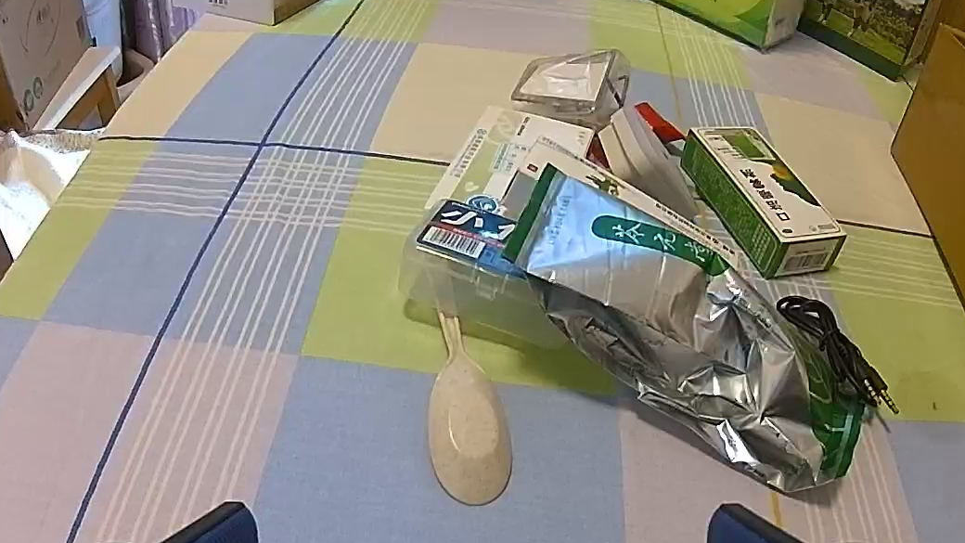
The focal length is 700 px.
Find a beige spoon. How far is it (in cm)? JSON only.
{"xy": [463, 426], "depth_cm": 27.5}
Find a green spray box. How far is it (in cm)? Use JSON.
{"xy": [767, 209], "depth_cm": 37.9}
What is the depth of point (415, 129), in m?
0.450
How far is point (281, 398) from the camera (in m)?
0.297
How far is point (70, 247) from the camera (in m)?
0.350
